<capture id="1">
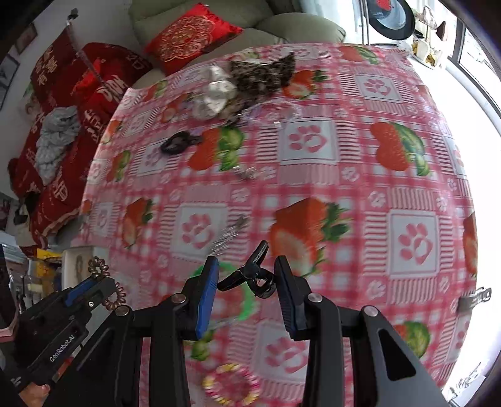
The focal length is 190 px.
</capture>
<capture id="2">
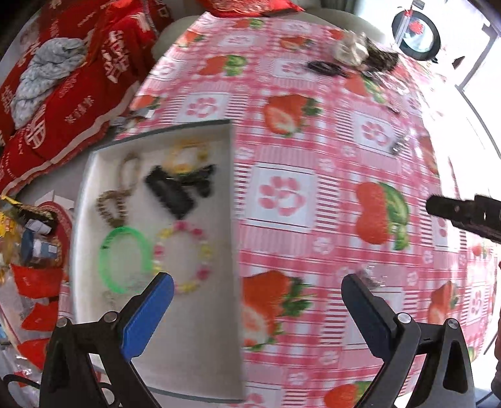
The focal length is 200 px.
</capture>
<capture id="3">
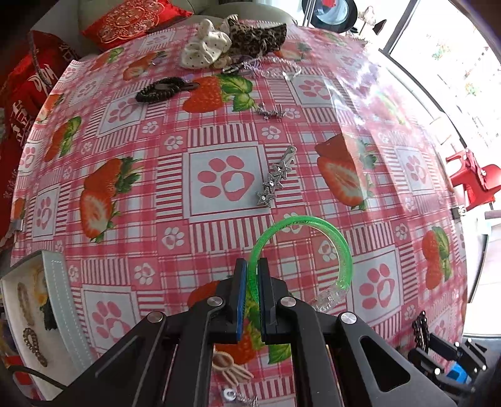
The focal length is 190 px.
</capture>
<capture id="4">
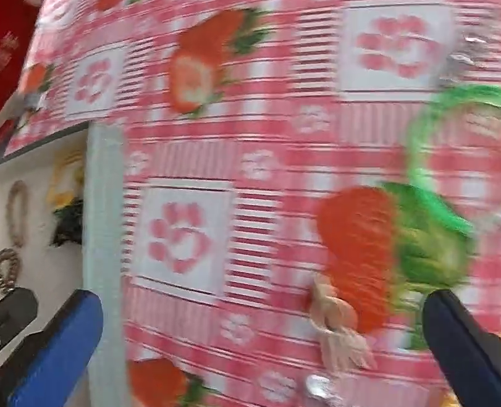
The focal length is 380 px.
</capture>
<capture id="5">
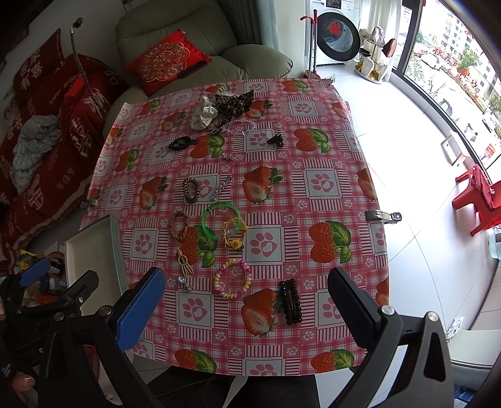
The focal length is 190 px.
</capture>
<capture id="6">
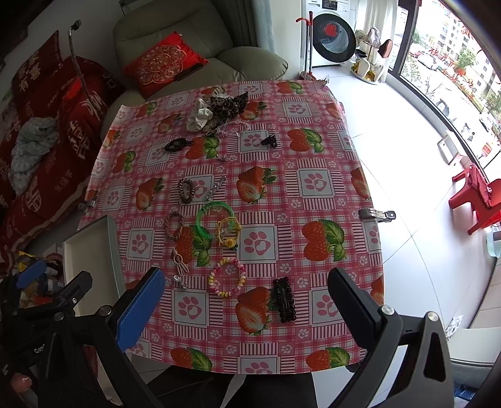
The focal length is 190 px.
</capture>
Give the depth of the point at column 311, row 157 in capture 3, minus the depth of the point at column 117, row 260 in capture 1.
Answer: -93 mm
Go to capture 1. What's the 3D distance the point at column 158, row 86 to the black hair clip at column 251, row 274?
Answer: approximately 561 mm
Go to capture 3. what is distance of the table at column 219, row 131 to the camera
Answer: approximately 178 mm
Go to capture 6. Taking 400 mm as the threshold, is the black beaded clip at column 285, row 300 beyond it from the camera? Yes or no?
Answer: no
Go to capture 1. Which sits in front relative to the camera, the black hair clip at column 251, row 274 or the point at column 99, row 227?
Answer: the black hair clip at column 251, row 274
